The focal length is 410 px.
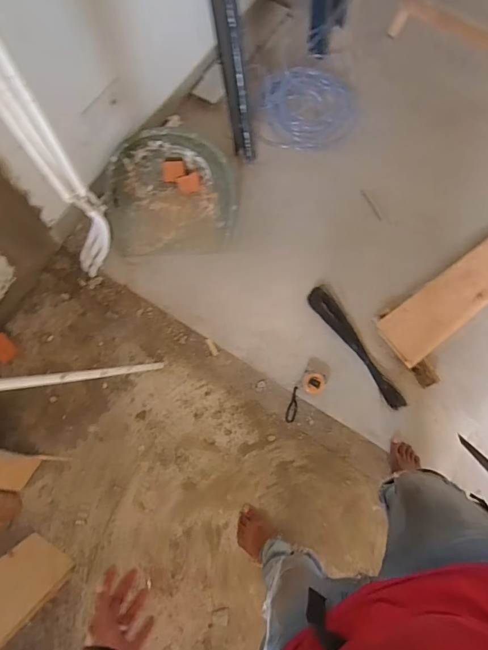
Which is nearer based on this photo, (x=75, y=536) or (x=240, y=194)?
(x=75, y=536)

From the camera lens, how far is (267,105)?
1.599 metres

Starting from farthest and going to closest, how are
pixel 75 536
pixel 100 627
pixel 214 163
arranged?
1. pixel 214 163
2. pixel 75 536
3. pixel 100 627

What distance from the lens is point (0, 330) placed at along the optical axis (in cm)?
132.8

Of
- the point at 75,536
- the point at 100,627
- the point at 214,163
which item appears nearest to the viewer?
the point at 100,627

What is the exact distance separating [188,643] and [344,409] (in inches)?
30.81

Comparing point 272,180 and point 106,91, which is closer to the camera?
point 106,91

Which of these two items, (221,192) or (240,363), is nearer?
(240,363)

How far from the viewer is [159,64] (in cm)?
137.4

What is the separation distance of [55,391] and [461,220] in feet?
5.263

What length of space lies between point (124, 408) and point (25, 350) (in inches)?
15.16

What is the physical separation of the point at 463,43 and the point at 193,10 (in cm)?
106.0

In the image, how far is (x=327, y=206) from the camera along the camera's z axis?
4.832ft

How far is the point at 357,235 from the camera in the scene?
1.489 metres

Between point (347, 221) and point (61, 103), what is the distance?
99.4 centimetres

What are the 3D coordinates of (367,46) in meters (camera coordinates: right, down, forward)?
(0.545, -1.225, 1.779)

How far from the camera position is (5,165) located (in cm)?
107.5

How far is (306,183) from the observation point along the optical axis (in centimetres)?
151.6

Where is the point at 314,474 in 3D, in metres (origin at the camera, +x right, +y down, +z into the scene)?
(0.216, 0.460, 1.246)

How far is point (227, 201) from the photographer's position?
4.683 feet

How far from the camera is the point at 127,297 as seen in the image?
1.374 meters

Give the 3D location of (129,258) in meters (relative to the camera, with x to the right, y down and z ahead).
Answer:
(-0.399, -0.230, 1.408)

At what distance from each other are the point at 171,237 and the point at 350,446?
920 mm
